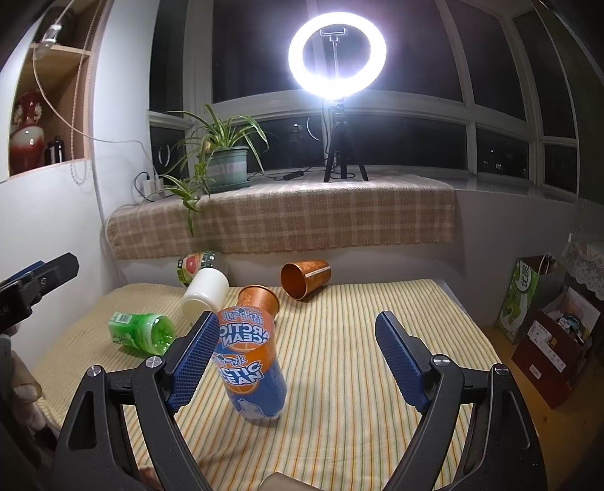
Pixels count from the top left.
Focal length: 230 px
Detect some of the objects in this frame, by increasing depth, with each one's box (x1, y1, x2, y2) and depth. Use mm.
1. blue orange soda can: [212, 306, 287, 420]; 170 mm
2. green plastic bottle: [108, 312, 175, 355]; 275 mm
3. copper cup: [236, 285, 280, 319]; 341 mm
4. white plastic bottle: [181, 267, 229, 323]; 367 mm
5. copper cup: [280, 260, 331, 300]; 450 mm
6. ring light: [288, 12, 386, 100]; 450 mm
7. plaid cloth: [108, 170, 455, 259]; 466 mm
8. potted spider plant: [168, 104, 268, 192]; 558 mm

